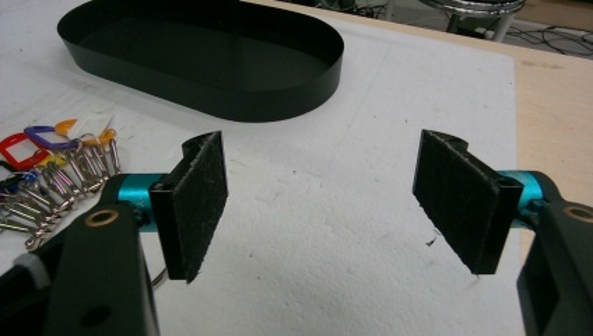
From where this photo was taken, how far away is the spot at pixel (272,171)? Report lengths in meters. 0.208 m
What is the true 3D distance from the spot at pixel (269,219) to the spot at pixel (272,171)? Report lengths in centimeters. 3.8 cm
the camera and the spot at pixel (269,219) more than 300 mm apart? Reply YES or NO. NO
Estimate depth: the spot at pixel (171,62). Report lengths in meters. 0.304 m
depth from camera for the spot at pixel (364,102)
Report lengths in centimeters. 26.2 cm
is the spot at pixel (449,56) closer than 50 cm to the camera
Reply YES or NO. YES
